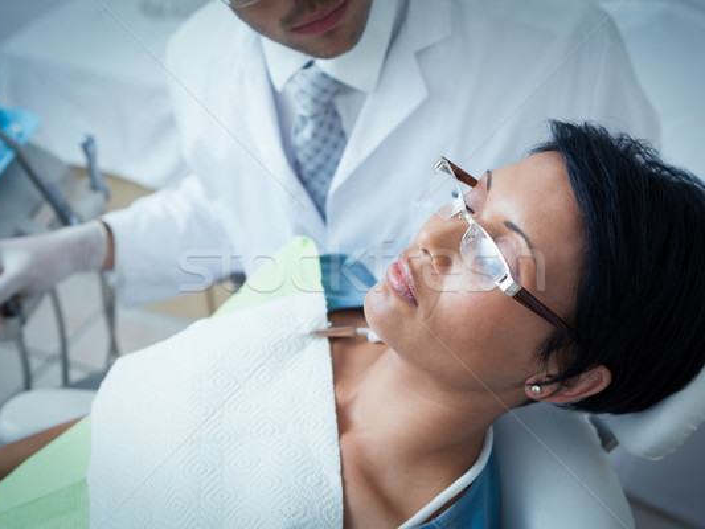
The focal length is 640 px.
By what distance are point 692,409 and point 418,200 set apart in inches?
21.6

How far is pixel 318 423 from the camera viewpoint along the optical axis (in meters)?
0.85

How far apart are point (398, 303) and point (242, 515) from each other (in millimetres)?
328

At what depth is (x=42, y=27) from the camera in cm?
199

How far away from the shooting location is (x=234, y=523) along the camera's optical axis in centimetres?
78

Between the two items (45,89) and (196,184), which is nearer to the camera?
(196,184)

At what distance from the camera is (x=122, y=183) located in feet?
6.88

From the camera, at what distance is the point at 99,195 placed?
1288 millimetres

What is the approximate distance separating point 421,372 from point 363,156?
1.34ft

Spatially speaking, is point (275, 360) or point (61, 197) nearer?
point (275, 360)

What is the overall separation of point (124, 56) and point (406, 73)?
119cm

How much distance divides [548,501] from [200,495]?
0.42 meters

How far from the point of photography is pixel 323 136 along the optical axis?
1.08 meters

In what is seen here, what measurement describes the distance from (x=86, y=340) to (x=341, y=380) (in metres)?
1.23

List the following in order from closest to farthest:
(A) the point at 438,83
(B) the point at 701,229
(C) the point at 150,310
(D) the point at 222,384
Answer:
(B) the point at 701,229, (D) the point at 222,384, (A) the point at 438,83, (C) the point at 150,310

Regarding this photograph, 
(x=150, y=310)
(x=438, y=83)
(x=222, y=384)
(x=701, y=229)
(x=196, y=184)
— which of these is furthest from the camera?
(x=150, y=310)

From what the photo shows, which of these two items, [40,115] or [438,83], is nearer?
[438,83]

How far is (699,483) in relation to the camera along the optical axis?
1.24 meters

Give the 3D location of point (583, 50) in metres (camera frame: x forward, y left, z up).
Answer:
(1.03, -0.38, 0.35)

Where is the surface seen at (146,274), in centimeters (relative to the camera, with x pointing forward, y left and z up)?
(125, 40, -2)

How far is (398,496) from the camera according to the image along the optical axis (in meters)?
0.81

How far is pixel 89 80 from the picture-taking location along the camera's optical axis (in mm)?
1913

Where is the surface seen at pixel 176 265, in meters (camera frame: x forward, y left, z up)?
(1.27, 0.35, 0.00)
